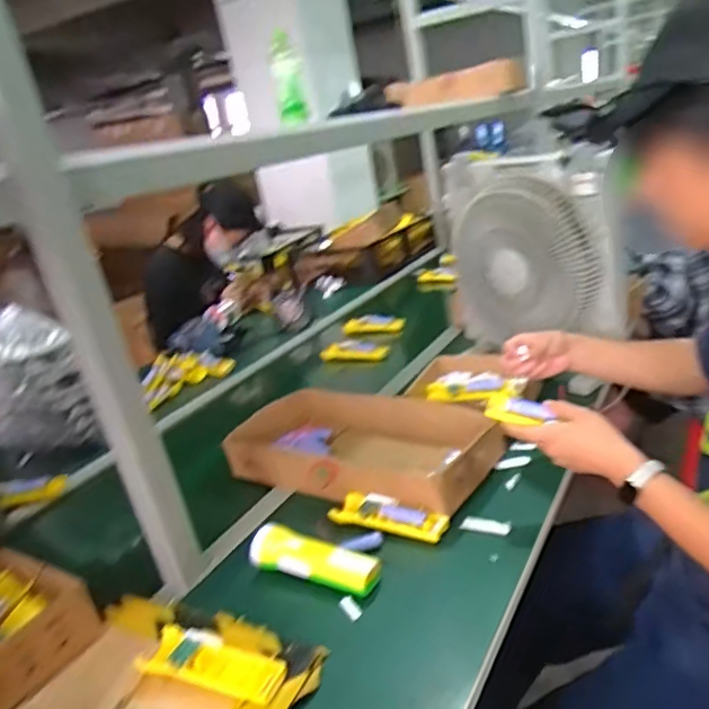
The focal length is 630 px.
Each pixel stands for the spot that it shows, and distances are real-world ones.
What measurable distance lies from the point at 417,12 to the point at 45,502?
6.860 feet

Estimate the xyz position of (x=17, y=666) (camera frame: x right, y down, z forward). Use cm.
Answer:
(-34.8, 32.4, 65.9)

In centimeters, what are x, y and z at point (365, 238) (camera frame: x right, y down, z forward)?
(4.5, -41.2, 228.7)

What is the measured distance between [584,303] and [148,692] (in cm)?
87.5

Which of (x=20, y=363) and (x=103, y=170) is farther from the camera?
(x=20, y=363)

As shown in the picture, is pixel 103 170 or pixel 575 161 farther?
pixel 575 161

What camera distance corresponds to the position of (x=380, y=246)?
2.277m

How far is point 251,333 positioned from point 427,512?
107.9 cm

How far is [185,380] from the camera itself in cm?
155.4

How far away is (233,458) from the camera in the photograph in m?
1.021

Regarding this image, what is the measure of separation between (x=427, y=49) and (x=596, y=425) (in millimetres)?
2122

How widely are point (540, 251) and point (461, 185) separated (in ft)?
0.701

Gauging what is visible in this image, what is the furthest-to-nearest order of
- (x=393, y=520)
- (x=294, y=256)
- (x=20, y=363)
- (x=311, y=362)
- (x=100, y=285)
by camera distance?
(x=294, y=256) > (x=311, y=362) > (x=20, y=363) > (x=393, y=520) > (x=100, y=285)

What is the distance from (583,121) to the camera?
2.144 ft

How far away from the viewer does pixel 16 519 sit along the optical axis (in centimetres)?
110.9

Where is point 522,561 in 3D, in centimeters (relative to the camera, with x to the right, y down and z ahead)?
(20.5, 25.3, 74.7)

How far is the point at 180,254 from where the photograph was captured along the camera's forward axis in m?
2.081

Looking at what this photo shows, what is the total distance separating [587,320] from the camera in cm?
109.9

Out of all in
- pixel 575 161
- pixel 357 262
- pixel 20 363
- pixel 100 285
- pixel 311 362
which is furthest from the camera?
pixel 357 262

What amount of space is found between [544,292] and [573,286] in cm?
7.7

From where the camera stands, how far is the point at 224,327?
1.715 meters

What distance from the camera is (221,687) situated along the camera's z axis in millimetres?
632

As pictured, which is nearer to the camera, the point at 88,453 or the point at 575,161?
the point at 575,161
